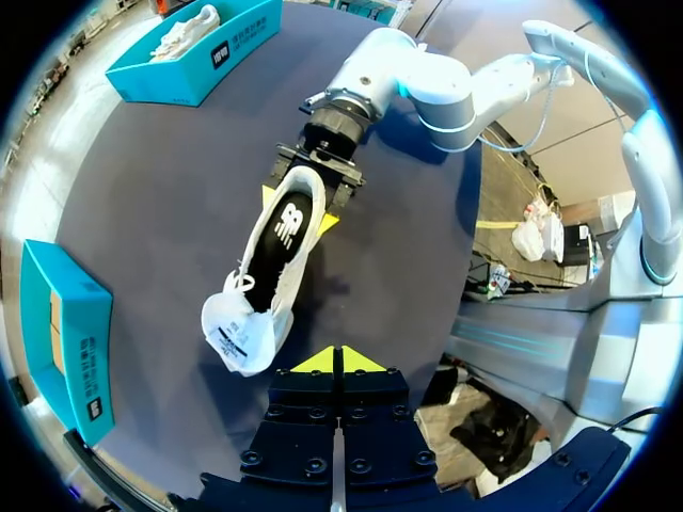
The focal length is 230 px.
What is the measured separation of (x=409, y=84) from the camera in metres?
0.24

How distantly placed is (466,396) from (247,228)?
183.7 centimetres

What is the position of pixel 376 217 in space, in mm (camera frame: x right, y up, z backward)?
(62, 75, -374)

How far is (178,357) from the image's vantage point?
284 millimetres

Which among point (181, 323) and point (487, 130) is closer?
point (181, 323)

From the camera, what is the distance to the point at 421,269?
0.39m

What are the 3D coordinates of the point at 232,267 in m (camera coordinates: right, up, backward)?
(-0.165, -0.009, -0.319)

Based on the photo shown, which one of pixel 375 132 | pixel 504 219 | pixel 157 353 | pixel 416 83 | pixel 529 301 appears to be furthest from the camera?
pixel 504 219

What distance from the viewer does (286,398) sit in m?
0.07

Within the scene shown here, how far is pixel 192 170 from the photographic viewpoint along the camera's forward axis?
0.31m

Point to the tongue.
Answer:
(240, 332)

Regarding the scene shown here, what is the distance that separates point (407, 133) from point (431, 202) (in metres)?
0.16

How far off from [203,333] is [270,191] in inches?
9.59

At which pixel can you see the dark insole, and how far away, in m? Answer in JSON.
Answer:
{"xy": [290, 219], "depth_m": 0.304}

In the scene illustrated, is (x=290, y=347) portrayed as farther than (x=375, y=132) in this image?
No

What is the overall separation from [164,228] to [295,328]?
278 mm

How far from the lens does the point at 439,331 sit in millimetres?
389

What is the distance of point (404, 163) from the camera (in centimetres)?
39.6

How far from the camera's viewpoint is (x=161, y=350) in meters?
0.28
